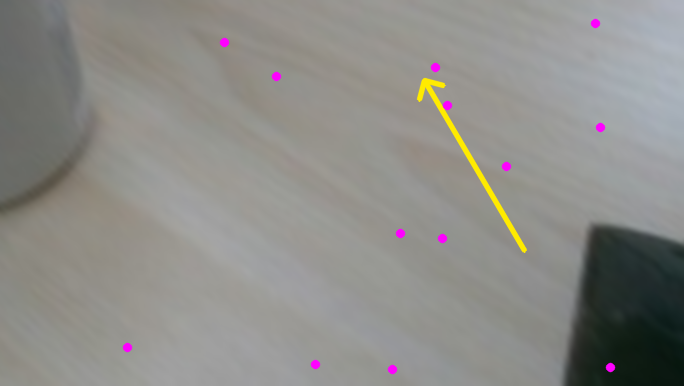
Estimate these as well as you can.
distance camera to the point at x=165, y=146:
248 millimeters
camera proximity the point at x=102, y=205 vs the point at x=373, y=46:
The point at x=102, y=205
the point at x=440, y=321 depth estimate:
209 millimeters
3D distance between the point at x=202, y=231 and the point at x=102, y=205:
33 millimeters
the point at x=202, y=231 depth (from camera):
227 millimeters
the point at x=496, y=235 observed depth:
227 millimeters
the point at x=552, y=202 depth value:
235 millimeters
